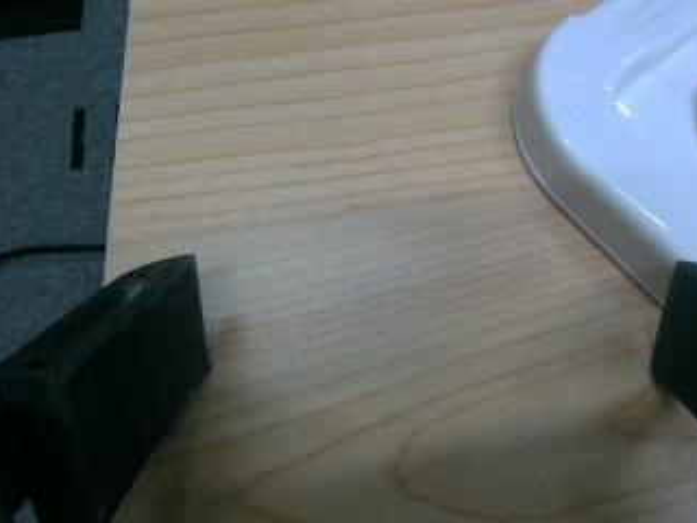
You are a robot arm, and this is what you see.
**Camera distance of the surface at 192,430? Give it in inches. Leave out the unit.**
3.8

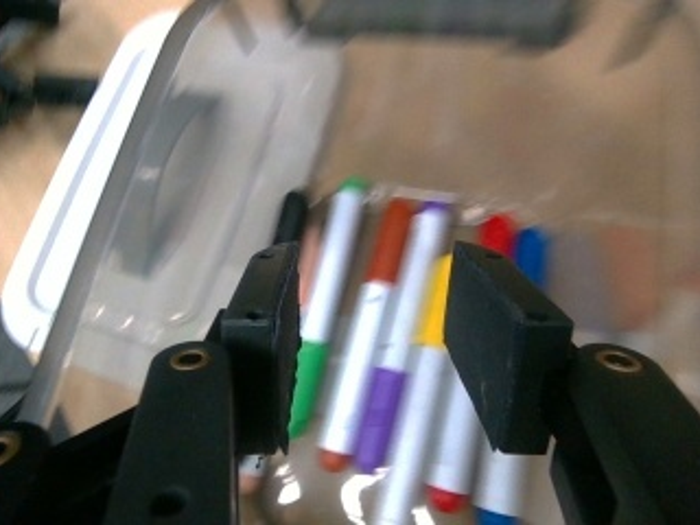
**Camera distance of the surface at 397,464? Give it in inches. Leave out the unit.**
8.3

